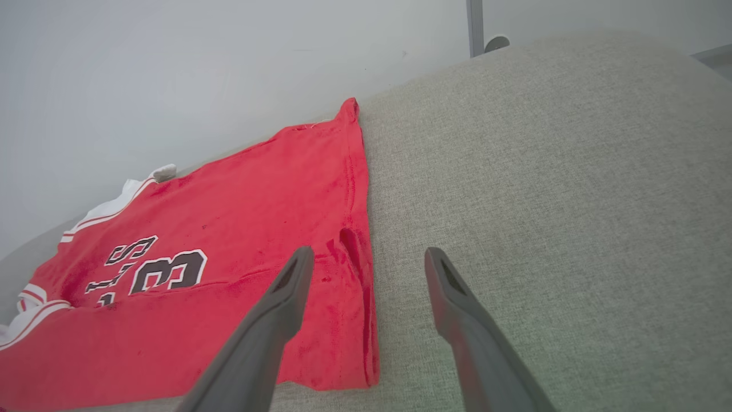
[request] Kindly provide the distance between pixel (412, 189) and the pale wall located at (171, 69). [cm]
[reply] Straight line: 44.8 centimeters.
[request] which is nearer, the pale wall located at (171, 69) or pixel (77, 380)
[reply] The nearer one is pixel (77, 380).
[request] Quick check: how far is pixel (565, 102) from pixel (266, 157) in cm?
[reply] They're about 28.1 centimeters apart.
[request] What's the depth to pixel (624, 352) in cm?
[reply] 12.3 centimeters, roughly.
[request] Which sits in front relative to the camera, pixel (297, 138) or pixel (565, 102)?
[reply] Pixel (565, 102) is nearer.
[request] Need depth of pixel (266, 157) from the camera. [cm]
[reply] Roughly 30.8 centimeters from the viewpoint.
[request] Is pixel (190, 139) nearer to the camera than pixel (412, 189), or the other way round?
[reply] Pixel (412, 189).
